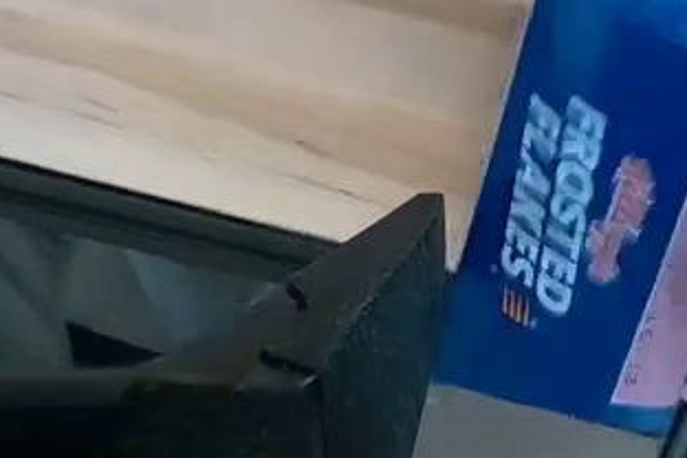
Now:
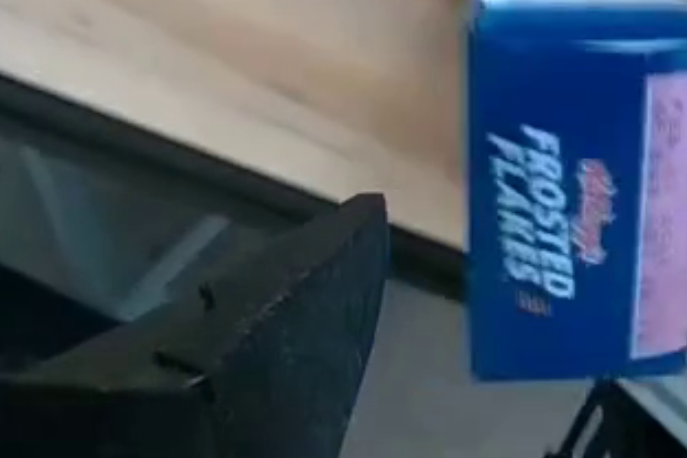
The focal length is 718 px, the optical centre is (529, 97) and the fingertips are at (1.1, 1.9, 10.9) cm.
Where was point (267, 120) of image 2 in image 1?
[288, 176]
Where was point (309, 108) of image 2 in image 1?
[328, 160]
